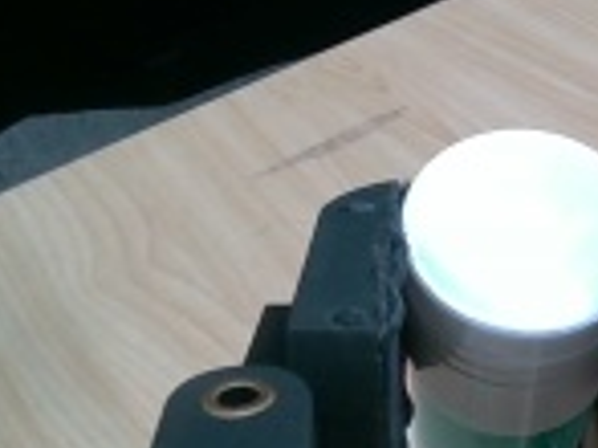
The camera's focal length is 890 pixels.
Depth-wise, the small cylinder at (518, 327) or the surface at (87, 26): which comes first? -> small cylinder at (518, 327)
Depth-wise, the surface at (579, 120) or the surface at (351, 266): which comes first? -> surface at (351, 266)
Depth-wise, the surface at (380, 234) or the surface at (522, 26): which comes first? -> surface at (380, 234)
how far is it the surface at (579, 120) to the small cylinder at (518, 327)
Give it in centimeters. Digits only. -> 38.9
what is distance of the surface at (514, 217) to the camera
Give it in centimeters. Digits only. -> 9.2
